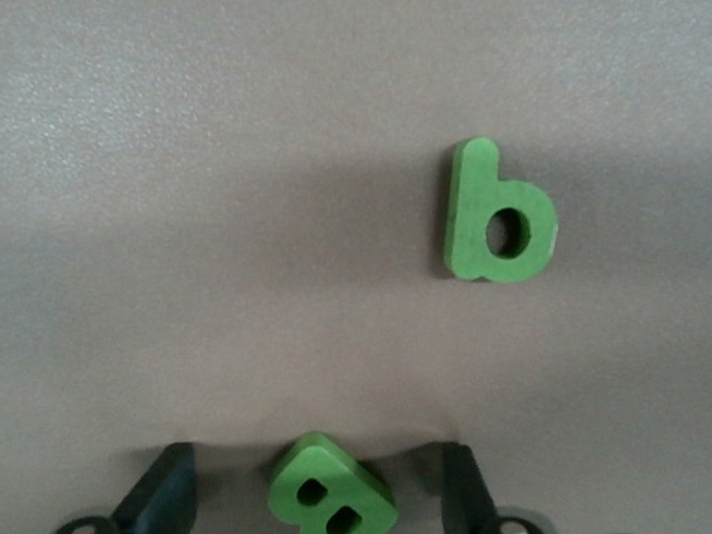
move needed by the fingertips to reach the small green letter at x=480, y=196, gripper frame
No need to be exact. right 39 mm, up 82 mm, back 26 mm
